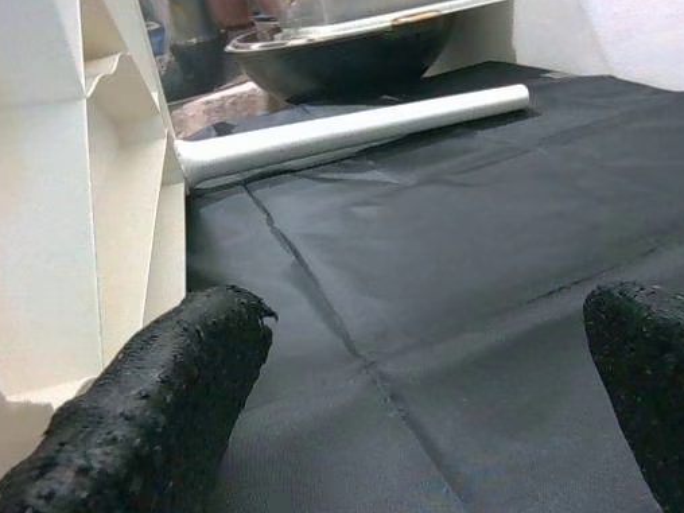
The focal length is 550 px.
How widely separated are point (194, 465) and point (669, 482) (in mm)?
66

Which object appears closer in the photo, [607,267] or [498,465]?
[498,465]

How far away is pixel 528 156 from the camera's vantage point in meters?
0.502

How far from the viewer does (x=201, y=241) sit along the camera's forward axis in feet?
1.528

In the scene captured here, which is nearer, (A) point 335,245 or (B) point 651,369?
(B) point 651,369

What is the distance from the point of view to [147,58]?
43.6 centimetres

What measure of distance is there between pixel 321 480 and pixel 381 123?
43.2cm

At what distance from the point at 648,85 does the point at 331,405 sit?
58.6cm

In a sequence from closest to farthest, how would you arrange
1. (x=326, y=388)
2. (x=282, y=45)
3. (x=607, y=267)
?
(x=326, y=388)
(x=607, y=267)
(x=282, y=45)

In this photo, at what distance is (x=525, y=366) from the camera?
255mm

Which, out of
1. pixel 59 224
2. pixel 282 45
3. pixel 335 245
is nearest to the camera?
pixel 59 224

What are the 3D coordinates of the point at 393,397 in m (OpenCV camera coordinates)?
(0.023, 0.065, 0.255)

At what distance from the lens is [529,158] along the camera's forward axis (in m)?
0.498

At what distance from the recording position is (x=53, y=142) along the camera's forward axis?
0.196m

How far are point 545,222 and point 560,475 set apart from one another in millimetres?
221

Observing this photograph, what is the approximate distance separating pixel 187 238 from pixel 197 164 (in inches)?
4.50

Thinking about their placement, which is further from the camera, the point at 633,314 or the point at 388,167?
the point at 388,167

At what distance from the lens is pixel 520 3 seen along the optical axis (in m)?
0.794

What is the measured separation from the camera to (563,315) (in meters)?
0.285

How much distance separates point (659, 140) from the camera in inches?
18.91

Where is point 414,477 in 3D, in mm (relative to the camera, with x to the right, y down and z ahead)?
(27, 85, 212)

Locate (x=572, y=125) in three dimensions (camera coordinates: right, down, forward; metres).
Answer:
(0.237, -0.135, 0.557)

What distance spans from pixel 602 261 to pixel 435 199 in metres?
0.162
